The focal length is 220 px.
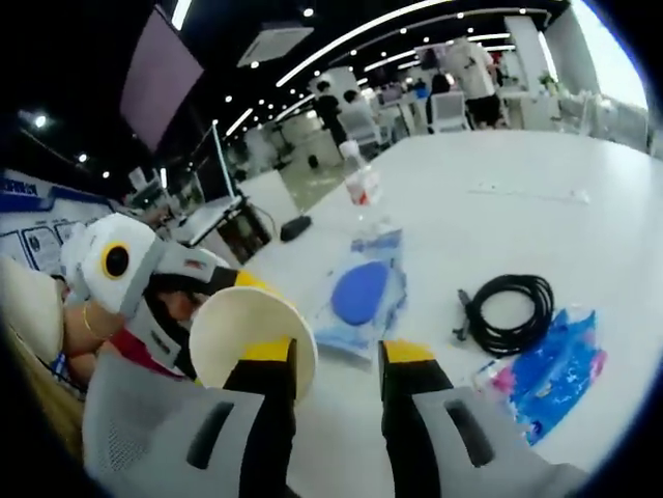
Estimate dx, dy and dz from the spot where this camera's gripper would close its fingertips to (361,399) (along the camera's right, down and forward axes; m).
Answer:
(0.014, 0.103, 0.056)

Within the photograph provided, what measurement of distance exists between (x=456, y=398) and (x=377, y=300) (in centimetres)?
22.4

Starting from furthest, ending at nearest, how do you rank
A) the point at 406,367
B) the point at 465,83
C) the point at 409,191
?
the point at 465,83, the point at 409,191, the point at 406,367

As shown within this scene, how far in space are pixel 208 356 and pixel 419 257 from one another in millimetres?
299

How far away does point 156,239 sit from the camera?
137 mm

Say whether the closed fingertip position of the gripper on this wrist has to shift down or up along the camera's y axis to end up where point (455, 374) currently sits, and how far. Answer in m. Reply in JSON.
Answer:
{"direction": "down", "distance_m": 0.070}

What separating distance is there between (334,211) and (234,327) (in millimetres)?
497

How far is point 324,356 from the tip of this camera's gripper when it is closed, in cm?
14.7

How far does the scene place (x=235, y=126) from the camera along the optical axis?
14.244 feet

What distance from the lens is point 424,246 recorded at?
334mm

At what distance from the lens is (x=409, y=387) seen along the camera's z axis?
0.070m

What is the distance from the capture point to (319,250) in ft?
1.488

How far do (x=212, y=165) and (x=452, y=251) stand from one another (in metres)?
0.682

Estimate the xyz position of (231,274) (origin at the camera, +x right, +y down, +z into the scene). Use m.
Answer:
(-0.077, 0.022, 0.149)

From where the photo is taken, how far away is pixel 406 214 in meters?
0.429

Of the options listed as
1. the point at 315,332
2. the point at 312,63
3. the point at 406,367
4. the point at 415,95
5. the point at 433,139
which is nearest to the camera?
the point at 406,367

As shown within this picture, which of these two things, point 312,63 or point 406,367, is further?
point 312,63

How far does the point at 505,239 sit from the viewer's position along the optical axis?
0.857 feet

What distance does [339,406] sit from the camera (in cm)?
18.5

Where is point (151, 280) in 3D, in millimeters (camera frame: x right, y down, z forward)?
(-151, 29, 131)

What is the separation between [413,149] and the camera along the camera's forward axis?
78.6cm

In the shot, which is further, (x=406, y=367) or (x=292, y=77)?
(x=292, y=77)

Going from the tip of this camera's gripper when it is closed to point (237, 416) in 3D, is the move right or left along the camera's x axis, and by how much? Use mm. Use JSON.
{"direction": "left", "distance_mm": 41}

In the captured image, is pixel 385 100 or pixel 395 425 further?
pixel 385 100

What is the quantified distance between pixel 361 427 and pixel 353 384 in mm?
53

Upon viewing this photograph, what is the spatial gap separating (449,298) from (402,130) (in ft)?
11.743

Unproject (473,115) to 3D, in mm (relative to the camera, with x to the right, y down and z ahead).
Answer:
(1579, -1477, 1833)
